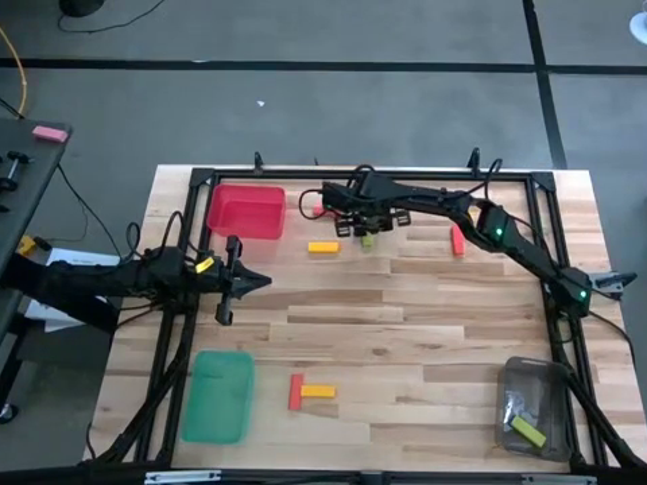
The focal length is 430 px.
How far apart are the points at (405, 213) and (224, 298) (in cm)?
45.2
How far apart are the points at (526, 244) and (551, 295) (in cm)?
15.2
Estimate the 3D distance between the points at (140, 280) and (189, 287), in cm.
9.4
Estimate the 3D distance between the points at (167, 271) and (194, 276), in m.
0.08
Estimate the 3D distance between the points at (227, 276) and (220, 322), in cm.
9.5
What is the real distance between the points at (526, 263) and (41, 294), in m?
1.00
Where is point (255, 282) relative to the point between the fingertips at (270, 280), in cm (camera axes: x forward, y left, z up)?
-1.2, 2.8, -0.2
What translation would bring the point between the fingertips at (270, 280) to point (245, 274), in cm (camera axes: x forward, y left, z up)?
-1.0, 4.7, 1.5
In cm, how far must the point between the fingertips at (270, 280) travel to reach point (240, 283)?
5.9
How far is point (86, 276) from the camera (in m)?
0.86
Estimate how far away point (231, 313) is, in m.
0.88
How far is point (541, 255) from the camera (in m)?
0.88
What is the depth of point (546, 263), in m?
0.89
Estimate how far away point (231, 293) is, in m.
0.84
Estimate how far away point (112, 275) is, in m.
0.86
